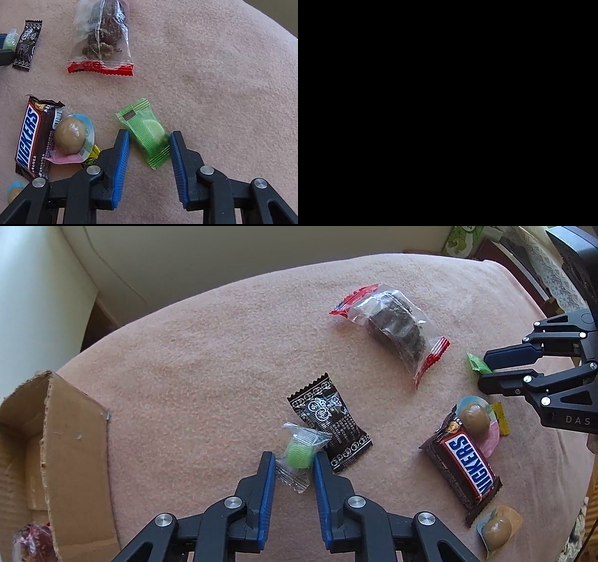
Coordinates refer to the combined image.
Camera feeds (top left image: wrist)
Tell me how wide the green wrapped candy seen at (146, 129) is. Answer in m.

0.020 meters.

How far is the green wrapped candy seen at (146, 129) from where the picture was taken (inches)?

4.7 inches.

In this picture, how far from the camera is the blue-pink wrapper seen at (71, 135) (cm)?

11.5 centimeters.

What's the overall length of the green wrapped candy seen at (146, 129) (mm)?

46 millimeters.

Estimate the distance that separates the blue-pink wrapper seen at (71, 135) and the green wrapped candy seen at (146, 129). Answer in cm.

5.2 centimeters.

